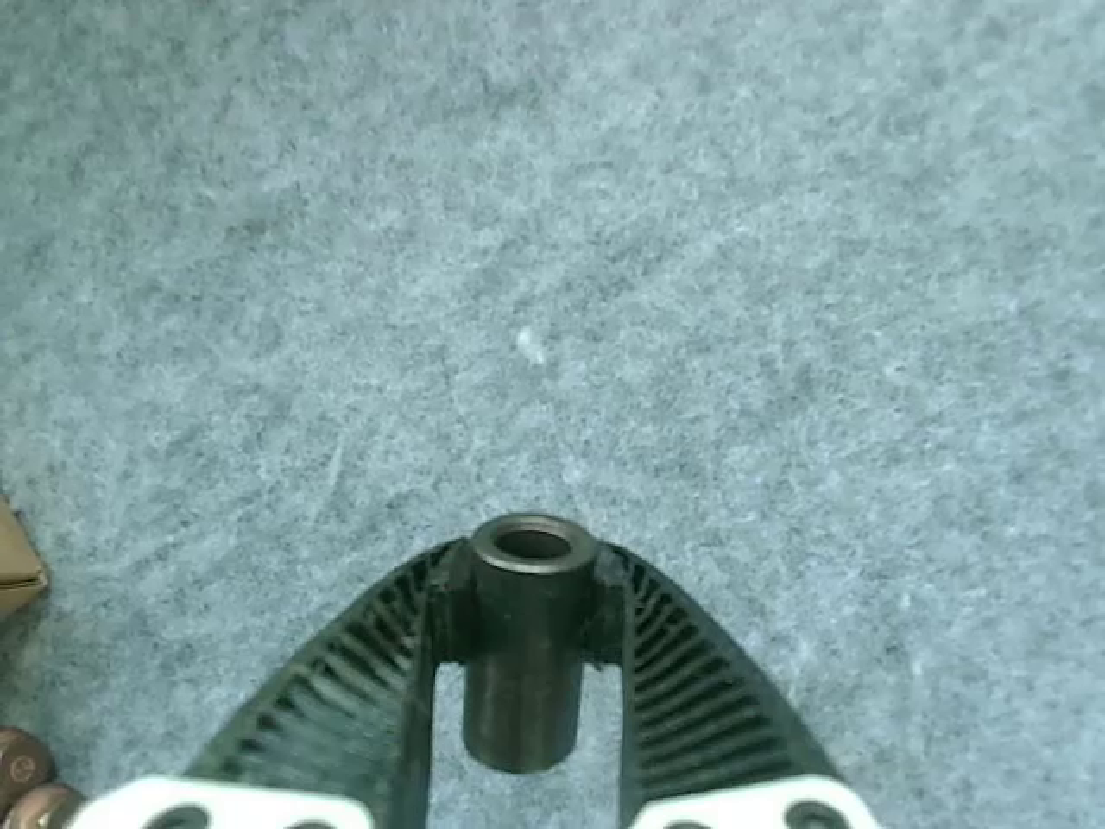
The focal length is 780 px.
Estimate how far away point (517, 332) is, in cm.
17.7
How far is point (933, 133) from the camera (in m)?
0.16
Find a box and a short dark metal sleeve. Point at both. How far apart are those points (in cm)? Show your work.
Box: at (21, 569), depth ≈ 19.0 cm
Short dark metal sleeve: at (524, 655), depth ≈ 11.0 cm
Difference across the image ≈ 12.8 cm
Depth difference = 19.0 − 11.0 = 8.0 cm
Straight-line distance = √(difference across the image² + depth difference²) = √(12.8² + 8.0²) = 15.1 cm
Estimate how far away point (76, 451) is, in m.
0.20
